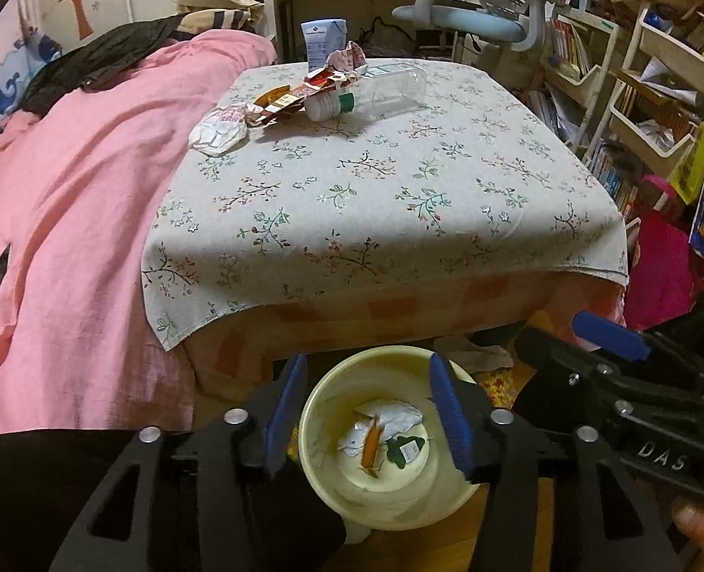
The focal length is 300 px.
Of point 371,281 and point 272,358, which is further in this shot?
point 272,358

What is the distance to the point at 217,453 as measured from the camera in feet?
0.201

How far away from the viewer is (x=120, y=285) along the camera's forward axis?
0.655ft

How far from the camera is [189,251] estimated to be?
0.225 metres

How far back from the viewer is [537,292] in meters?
0.376

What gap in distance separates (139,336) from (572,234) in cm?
41.9

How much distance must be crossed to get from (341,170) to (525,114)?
345mm

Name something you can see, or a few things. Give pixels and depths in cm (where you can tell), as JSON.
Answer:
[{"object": "table", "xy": [417, 198], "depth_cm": 24.7}, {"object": "yellow bin", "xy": [319, 474]}]

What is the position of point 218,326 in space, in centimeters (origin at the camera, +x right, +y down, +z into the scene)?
(-14.4, 4.4, 30.4)

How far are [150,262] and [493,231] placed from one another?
30.2cm

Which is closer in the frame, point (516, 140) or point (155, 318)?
point (155, 318)

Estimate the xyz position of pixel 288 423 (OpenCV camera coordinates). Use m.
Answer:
(-0.020, 0.042, 0.086)

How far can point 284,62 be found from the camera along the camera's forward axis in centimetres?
119.3

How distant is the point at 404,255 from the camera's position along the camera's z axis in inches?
9.82

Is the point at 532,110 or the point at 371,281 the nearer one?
the point at 371,281

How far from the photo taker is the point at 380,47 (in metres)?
1.321

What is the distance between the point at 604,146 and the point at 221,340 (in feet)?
3.673

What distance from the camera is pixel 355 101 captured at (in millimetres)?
318
